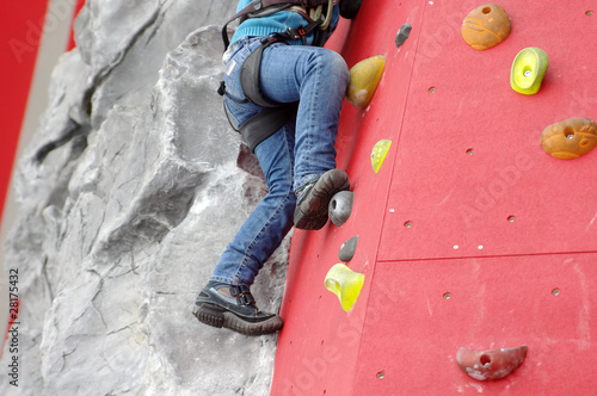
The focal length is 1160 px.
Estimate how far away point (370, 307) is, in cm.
251.2
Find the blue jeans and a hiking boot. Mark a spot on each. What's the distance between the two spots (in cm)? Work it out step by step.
Blue jeans: pixel (284, 144), depth ≈ 315.4 cm
Hiking boot: pixel (233, 310), depth ≈ 304.7 cm
Offset in the image plane ≈ 46.2 cm
Depth offset = 315.4 - 304.7 = 10.7 cm
Distance = sqrt(offset in the image plane^2 + depth offset^2) = sqrt(46.2^2 + 10.7^2) = 47.4 cm
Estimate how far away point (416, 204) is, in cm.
257.5
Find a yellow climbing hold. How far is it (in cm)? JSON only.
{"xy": [364, 80], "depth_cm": 295.3}
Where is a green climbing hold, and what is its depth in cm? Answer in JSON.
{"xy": [344, 284], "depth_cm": 261.0}
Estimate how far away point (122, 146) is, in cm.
393.3
